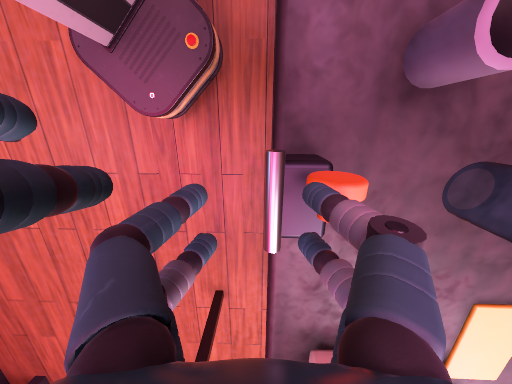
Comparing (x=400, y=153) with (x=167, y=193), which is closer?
(x=400, y=153)

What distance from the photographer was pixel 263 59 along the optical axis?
898 mm

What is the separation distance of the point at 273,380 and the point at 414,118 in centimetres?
29.4

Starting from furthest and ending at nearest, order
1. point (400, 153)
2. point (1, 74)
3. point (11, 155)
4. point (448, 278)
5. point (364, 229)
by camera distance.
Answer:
point (11, 155) > point (1, 74) > point (448, 278) > point (400, 153) > point (364, 229)

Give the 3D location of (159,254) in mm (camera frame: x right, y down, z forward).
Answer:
(-638, 413, 1275)

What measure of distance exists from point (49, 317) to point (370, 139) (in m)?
2.400

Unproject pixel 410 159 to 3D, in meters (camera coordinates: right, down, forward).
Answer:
(0.194, -0.041, 0.243)

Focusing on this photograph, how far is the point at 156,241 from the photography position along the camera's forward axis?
79mm

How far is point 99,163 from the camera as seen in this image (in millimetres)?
1088

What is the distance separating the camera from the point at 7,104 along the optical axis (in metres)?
0.066

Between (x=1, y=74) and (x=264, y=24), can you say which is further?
(x=1, y=74)

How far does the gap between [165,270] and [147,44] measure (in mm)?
878

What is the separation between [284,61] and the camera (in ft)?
0.701

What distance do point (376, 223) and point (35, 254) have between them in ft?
6.633

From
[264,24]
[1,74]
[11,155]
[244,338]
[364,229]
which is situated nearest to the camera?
[364,229]

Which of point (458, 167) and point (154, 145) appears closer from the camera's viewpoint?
point (458, 167)

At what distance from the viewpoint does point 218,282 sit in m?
1.333

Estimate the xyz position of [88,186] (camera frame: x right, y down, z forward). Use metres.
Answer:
(-0.058, -0.002, 0.067)

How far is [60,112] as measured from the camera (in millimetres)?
1006

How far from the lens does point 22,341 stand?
160.9 centimetres

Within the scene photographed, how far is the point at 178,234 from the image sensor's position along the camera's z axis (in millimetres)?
1220

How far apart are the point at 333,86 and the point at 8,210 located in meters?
0.259

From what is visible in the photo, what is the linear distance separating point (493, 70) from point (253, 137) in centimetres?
90.7
